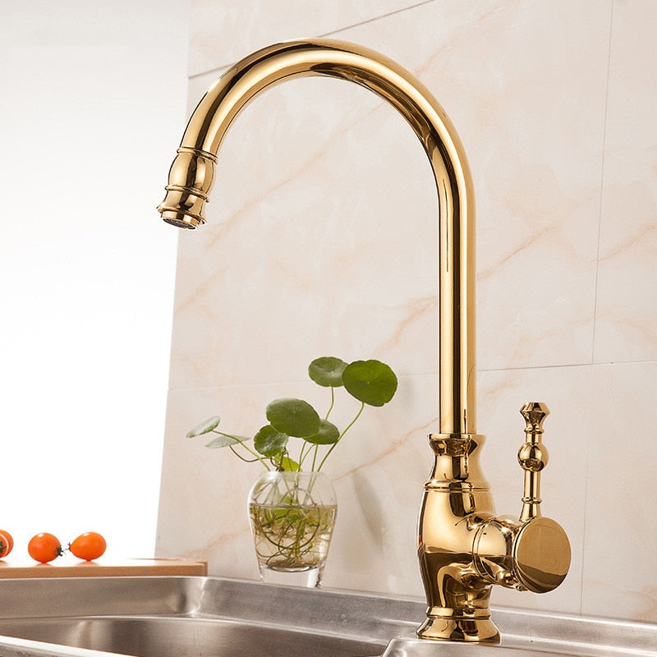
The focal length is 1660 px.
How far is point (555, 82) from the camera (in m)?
1.22
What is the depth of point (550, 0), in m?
1.24
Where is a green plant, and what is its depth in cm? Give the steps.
Position in the image: (305, 417)
Opposite edges: (209, 447), (394, 373)
Span in pixels = sqrt((394 - 209)**2 + (447 - 373)**2) = 199 px
Physical span ~ 15.2 cm
Distance = focal length * physical span / span in pixels = 1660 * 15.2 / 199 = 126.8 cm
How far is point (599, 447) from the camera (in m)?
1.15
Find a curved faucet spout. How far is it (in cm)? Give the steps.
Position in the image: (438, 153)
Opposite edges: (241, 62), (474, 433)
Span in pixels = sqrt((474 - 241)**2 + (433 - 62)**2) = 438 px
Physical span ~ 26.5 cm
Distance = focal length * physical span / span in pixels = 1660 * 26.5 / 438 = 100.4 cm
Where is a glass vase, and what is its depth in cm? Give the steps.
Position in the image: (292, 526)
Opposite edges: (292, 472), (292, 585)
Span in pixels = 585 - 472 = 113 px
Physical span ~ 8.4 cm
Distance = focal length * physical span / span in pixels = 1660 * 8.4 / 113 = 123.4 cm
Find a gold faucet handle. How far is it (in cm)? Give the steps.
Position in the image: (538, 530)
Opposite edges: (530, 402), (543, 592)
Span in pixels = sqrt((543 - 530)**2 + (592 - 402)**2) = 190 px
Physical span ~ 11.0 cm
Distance = focal length * physical span / span in pixels = 1660 * 11.0 / 190 = 96.1 cm
